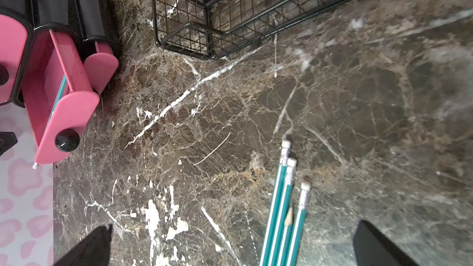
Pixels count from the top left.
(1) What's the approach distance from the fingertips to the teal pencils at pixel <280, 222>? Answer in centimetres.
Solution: 7 cm
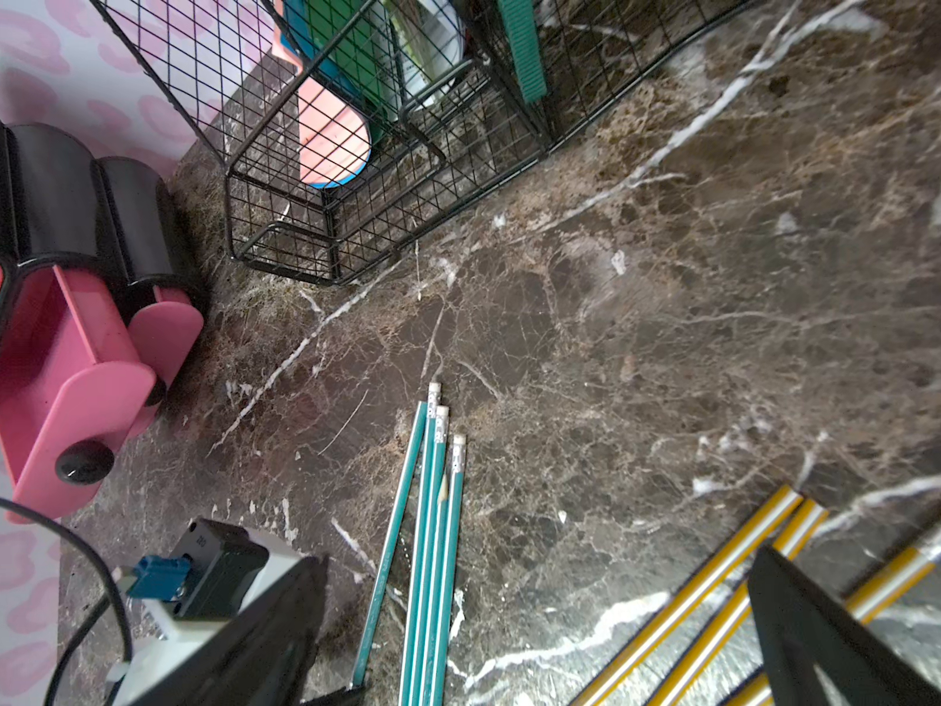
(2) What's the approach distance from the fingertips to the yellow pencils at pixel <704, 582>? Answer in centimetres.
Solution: 4 cm
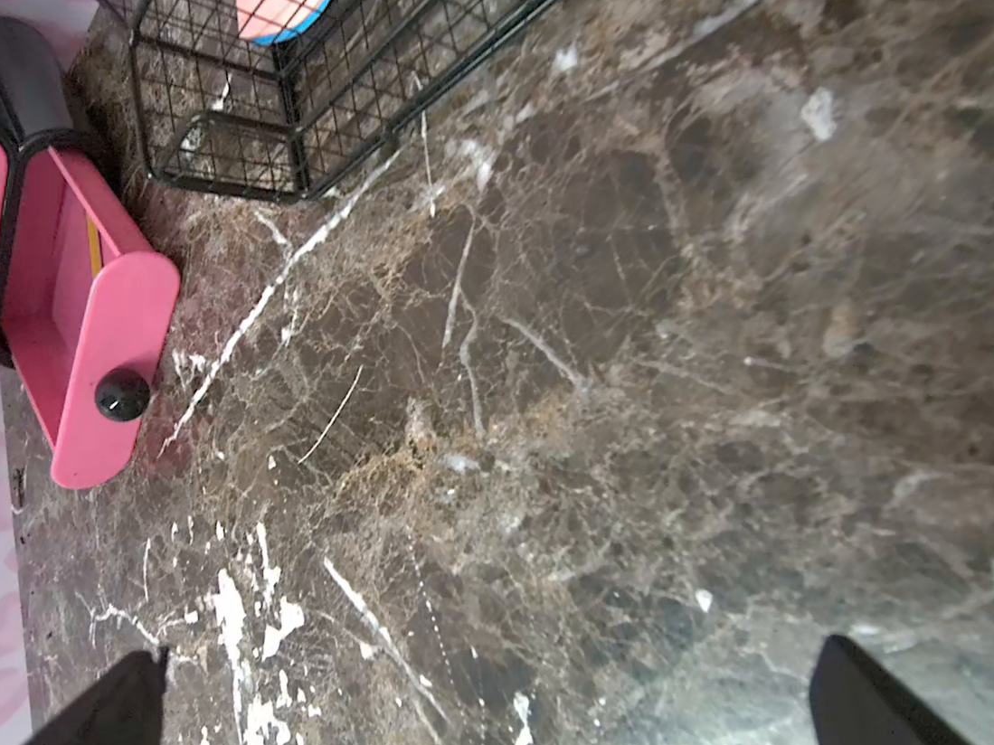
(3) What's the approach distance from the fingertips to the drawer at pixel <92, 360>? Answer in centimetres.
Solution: 26 cm
